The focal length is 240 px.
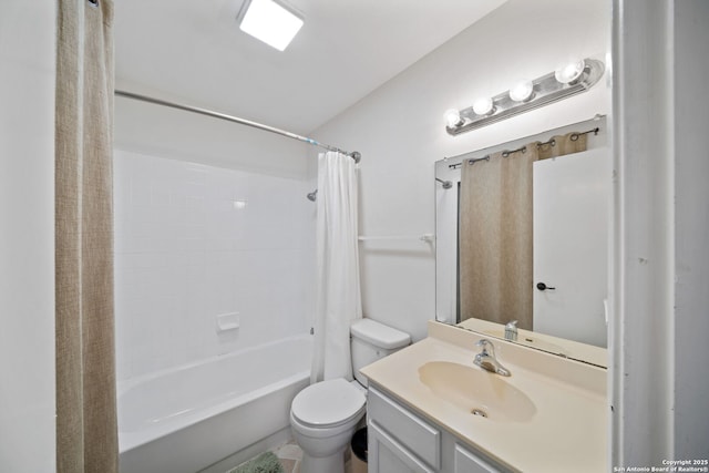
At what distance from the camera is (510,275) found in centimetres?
104

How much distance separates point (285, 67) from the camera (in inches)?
56.6

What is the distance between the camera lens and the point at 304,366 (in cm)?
217

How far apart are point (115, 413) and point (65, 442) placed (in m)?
0.33

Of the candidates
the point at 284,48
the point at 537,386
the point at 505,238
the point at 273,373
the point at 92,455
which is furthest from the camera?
the point at 273,373

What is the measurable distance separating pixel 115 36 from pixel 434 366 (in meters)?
2.25

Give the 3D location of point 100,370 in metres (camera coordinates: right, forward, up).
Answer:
(-0.73, 0.67, -0.38)

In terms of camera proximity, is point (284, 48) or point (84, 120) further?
point (284, 48)

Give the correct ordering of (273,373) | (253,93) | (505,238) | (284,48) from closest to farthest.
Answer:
(505,238) < (284,48) < (253,93) < (273,373)

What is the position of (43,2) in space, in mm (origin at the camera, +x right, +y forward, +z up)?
(-421, 320, 317)

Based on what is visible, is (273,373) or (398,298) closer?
(398,298)

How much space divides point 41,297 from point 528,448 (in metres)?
0.98

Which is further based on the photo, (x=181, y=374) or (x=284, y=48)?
(x=181, y=374)

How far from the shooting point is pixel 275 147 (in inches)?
87.1

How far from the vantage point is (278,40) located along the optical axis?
121 centimetres

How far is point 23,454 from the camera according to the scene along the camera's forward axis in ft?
0.78

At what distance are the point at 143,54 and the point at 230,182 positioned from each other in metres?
0.88

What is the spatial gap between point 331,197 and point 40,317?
1477 mm

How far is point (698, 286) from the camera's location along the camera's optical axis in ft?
0.90

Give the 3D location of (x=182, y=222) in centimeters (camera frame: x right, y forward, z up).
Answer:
(-130, 178, 11)

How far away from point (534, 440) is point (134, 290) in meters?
2.20

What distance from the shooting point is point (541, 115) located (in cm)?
97

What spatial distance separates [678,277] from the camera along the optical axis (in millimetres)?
278
